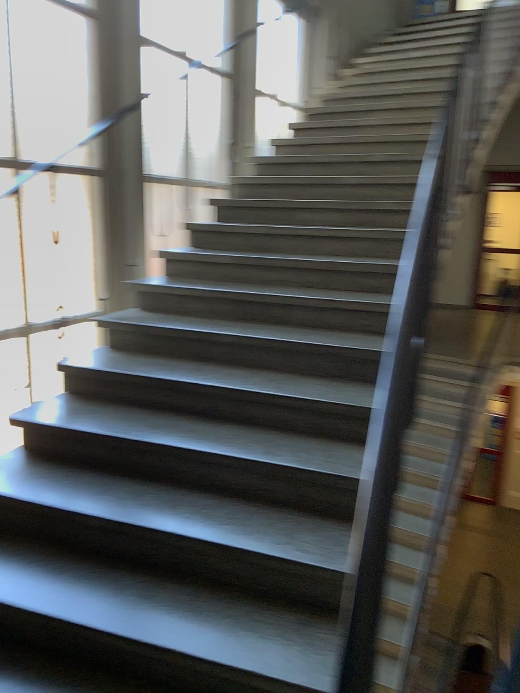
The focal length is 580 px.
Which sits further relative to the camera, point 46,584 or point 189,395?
point 189,395

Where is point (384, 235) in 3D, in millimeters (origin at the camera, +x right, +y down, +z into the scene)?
(700, -576, 3209)

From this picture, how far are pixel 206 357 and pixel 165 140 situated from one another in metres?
2.33

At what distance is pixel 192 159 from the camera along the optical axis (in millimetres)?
4648

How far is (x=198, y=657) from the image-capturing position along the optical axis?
5.14 feet

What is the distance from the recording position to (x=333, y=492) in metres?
2.03

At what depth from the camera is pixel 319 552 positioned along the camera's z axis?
5.77 ft

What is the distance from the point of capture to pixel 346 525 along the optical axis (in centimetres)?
195

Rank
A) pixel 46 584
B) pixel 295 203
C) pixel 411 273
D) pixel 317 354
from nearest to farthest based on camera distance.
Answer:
pixel 46 584 < pixel 411 273 < pixel 317 354 < pixel 295 203

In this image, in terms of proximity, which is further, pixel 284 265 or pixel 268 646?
pixel 284 265

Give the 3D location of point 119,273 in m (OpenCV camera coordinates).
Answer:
(-0.91, -0.43, 3.74)

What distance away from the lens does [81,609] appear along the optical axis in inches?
68.5

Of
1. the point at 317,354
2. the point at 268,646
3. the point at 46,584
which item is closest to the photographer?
the point at 268,646

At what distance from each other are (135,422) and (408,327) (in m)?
1.20

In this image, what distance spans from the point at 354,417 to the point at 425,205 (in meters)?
1.36

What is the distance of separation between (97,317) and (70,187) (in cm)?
83

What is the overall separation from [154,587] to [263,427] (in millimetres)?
756

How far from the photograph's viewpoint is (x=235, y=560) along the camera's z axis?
1.85m

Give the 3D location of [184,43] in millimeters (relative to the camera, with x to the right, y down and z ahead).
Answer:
(-584, -2310, 4500)

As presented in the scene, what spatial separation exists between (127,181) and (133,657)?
8.53 feet

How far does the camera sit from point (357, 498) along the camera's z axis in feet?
3.21

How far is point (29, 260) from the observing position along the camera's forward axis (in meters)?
2.75
